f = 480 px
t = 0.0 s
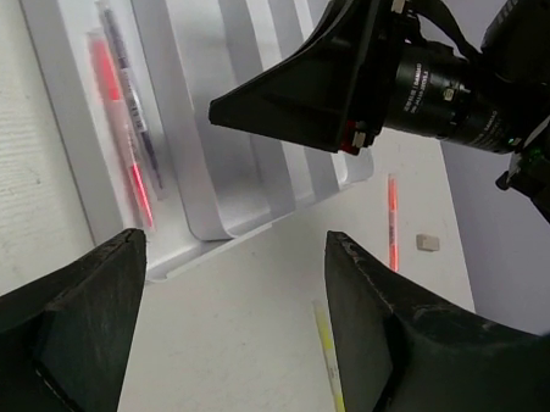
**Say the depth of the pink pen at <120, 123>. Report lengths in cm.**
34.2

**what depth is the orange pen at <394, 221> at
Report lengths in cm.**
66.1

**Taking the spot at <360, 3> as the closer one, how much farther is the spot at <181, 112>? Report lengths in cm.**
9.3

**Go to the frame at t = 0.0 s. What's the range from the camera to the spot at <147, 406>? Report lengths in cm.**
34.0

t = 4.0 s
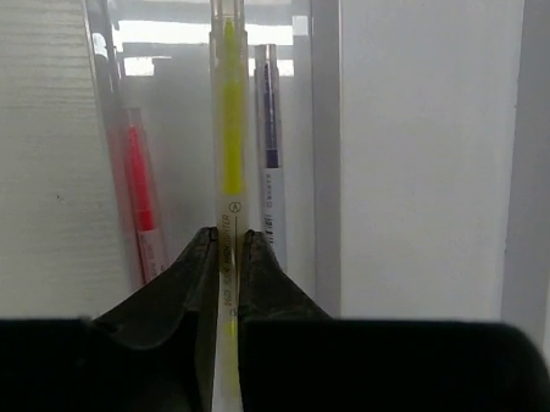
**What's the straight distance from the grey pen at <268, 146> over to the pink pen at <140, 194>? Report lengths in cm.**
6.1

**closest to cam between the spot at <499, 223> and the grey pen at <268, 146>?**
grey pen at <268, 146>

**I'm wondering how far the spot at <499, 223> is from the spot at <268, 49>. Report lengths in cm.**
14.6

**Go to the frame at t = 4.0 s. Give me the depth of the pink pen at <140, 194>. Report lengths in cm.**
21.0

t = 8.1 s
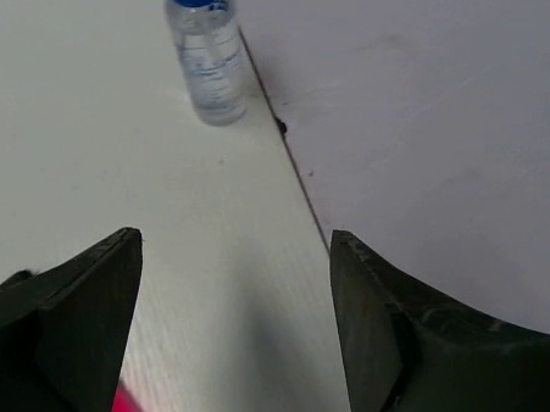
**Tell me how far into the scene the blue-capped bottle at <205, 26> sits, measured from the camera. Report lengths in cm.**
20.1

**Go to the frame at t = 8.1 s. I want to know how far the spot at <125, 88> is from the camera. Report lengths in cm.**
28.4

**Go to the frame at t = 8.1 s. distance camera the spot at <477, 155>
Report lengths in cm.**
26.5

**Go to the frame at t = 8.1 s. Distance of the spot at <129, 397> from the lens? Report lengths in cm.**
22.2

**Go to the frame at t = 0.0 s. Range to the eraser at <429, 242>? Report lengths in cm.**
73.2

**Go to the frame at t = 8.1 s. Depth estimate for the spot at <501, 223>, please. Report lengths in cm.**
25.1

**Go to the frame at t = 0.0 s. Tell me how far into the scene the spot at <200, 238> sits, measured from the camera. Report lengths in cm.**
38.5

